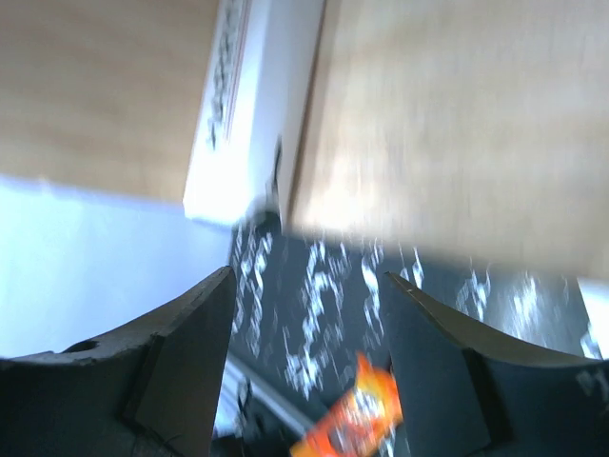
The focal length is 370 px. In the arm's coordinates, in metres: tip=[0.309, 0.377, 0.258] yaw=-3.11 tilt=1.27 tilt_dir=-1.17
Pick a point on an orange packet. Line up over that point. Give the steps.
Orange packet: pixel (360, 419)
Spot straight below the gripper: (532, 298)
Offset right in the picture ~ -0.161 m
Offset up in the picture ~ -0.112 m
Picture right, in the arm's axes = (cos(yaw), sin(yaw)) = (cos(-3.11), sin(-3.11)) = (-1.000, -0.032)
Picture up, in the arm's axes = (-sin(yaw), cos(yaw)) = (0.032, -1.000)
Move = offset right * picture right + offset up * picture up = -0.161 * (-1.000, -0.032) + (-0.112) * (0.032, -1.000) = (0.157, 0.117) m
Goal = tip + move = (0.309, 0.377) + (0.157, 0.117) = (0.466, 0.494) m
Distance to move = sqrt(0.157**2 + 0.117**2) = 0.196 m
Lined up before moving (within 0.02 m)? 0.196 >= 0.02, so no
